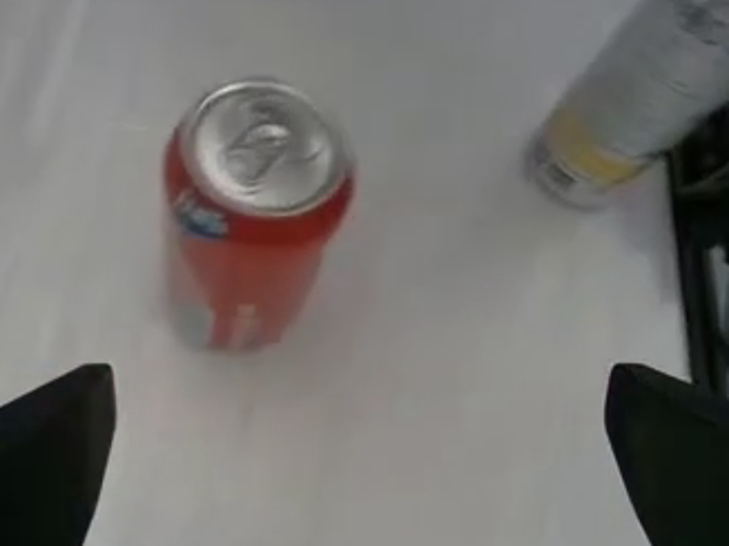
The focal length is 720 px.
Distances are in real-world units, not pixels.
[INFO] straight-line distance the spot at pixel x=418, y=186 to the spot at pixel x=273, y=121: 17 centimeters
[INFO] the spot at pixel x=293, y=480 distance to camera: 31 centimeters
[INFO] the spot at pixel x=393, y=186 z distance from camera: 38 centimeters
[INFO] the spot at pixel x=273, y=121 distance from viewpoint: 23 centimeters
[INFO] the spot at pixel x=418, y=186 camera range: 39 centimeters
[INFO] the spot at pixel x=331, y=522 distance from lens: 31 centimeters
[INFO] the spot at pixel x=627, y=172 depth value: 37 centimeters
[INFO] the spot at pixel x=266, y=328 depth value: 30 centimeters
